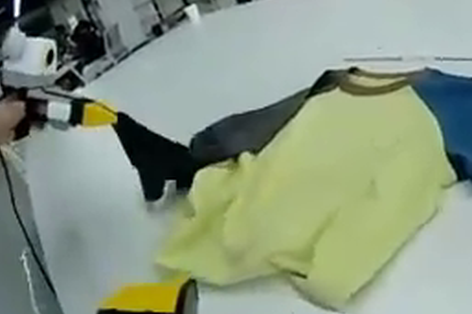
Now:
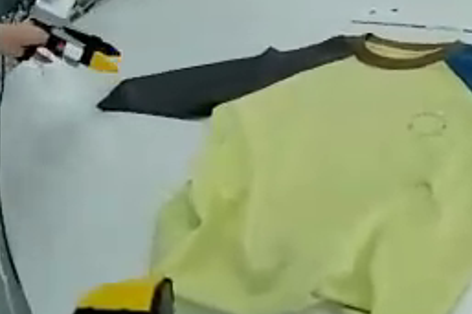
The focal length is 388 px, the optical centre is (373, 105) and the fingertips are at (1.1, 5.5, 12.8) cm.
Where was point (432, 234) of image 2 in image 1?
[369, 219]
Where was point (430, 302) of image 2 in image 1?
[357, 269]
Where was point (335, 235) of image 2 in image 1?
[297, 223]
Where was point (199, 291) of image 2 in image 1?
[189, 265]
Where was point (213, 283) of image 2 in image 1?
[201, 260]
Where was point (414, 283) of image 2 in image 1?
[346, 255]
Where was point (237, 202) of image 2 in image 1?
[227, 201]
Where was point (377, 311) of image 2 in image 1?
[312, 276]
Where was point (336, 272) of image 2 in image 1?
[292, 249]
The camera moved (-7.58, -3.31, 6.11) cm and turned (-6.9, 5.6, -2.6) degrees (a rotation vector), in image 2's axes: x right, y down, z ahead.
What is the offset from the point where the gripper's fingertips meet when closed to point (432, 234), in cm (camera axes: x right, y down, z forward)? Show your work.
In image 1: (369, 219)
Lens distortion: small
With the camera's turn undone = (369, 219) rotated by (6.9, -5.6, 2.6) degrees = (327, 169)
Parallax in x = 327 - 432 = -105 px
Pixels from centre = 327 - 373 = -46 px
Depth = (focal length × move right - pixels from centre × move ahead) / parallax = (388 × (-7.58) - (-46) × 6.11) / (-105) = (-2941.04 - (-281.06)) / (-105) = -2659.98 / (-105) = 25.3 cm
Right of the camera ≈ 4.0 cm
Down from the camera ≈ 8.8 cm
From the fingertips = (right, down, depth) - fingertips = (4.0, 8.8, 25.3) - (1.1, 5.5, 12.8) = (2.9, 3.3, 12.5) cm
Between the fingers? no
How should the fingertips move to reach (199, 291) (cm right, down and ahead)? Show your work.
In image 1: (189, 265)
Lens distortion: large, but it mostly cancels out here
With the camera's turn undone = (189, 265) rotated by (6.9, -5.6, 2.6) degrees = (143, 210)
Parallax in y = 210 - 291 = -81 px
Pixels from centre = 210 - 105 = 105 px
Depth = (focal length × move down - pixels from centre × move ahead) / parallax = (388 × (-3.31) - 105 × 6.11) / (-81) = (-1284.28 - 641.55) / (-81) = -1925.83 / (-81) = 23.8 cm
Right of the camera ≈ -12.7 cm
Down from the camera ≈ 13.5 cm
From the fingertips = (right, down, depth) - fingertips = (-12.7, 13.5, 23.8) - (1.1, 5.5, 12.8) = (-13.8, 8.0, 11.0) cm
Between the fingers? no
